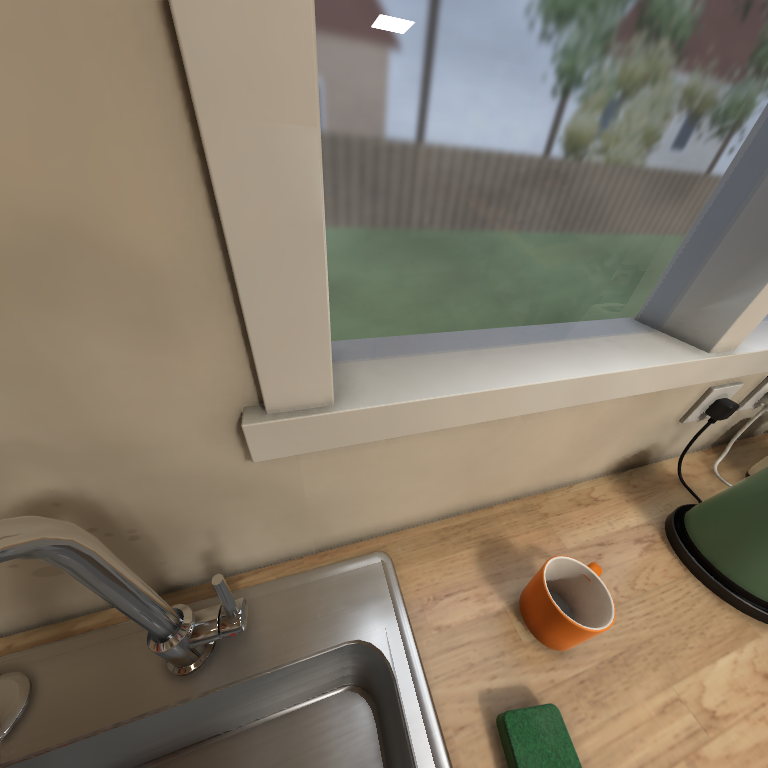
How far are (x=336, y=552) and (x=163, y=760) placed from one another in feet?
1.101

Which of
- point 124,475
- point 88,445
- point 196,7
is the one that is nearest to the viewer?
point 196,7

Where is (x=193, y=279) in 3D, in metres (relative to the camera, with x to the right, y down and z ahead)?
(-0.127, -0.069, 0.193)

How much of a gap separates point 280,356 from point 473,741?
1.488ft

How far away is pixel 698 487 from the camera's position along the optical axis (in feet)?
1.987

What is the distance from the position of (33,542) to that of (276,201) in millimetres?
241

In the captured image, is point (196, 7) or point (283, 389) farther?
point (283, 389)

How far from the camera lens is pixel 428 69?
2.017m

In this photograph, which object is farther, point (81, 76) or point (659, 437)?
point (659, 437)

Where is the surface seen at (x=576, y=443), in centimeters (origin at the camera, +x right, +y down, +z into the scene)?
(32.6, 10.1, 49.3)

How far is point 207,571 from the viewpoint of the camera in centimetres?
40.4

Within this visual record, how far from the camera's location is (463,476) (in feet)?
1.476

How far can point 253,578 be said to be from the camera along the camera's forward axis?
1.388ft

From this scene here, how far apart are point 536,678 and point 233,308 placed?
0.532 meters

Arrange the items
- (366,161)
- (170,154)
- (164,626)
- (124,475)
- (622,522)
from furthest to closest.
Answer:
(366,161)
(622,522)
(164,626)
(124,475)
(170,154)

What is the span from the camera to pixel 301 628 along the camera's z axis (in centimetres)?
37.9

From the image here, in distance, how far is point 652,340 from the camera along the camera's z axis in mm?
435

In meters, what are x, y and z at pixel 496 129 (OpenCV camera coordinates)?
(0.906, -2.049, 2.341)

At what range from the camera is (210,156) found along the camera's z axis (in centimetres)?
15.0

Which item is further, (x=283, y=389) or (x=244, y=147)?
(x=283, y=389)

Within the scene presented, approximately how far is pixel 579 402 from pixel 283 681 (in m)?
0.524

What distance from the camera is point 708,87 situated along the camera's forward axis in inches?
102.88

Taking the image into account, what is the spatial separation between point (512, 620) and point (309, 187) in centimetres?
54.7
